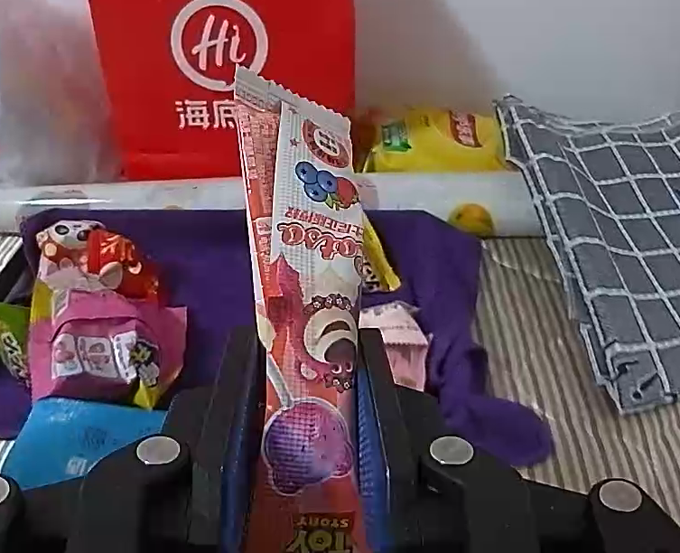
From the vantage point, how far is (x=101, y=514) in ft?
0.209

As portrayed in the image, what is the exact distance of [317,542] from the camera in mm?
90

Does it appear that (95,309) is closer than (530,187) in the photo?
Yes

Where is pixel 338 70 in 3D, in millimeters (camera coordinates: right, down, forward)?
(0, -165, 426)

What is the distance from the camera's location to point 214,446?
0.081 m

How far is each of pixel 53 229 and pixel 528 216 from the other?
1.244 feet

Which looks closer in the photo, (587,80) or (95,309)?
(95,309)

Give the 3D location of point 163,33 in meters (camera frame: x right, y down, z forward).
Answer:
(-0.146, -0.199, 0.413)

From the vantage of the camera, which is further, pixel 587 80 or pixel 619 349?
pixel 587 80

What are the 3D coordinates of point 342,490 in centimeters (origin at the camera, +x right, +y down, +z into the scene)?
(0.1, 3.9, 9.6)

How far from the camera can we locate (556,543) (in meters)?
0.068

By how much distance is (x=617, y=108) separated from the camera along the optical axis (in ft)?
1.891

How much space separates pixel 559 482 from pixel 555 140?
27.9 cm

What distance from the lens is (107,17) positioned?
0.402m

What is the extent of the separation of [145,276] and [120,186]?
0.381 feet

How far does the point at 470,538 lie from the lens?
64 millimetres

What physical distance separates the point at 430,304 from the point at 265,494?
28.4 centimetres

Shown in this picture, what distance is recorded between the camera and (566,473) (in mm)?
287

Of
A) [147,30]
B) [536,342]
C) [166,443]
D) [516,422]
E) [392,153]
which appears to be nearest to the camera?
[166,443]

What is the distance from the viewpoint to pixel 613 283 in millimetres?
346

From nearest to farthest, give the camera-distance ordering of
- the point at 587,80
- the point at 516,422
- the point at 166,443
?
the point at 166,443
the point at 516,422
the point at 587,80

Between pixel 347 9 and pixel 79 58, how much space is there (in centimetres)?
29.5

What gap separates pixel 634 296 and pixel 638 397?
0.258ft
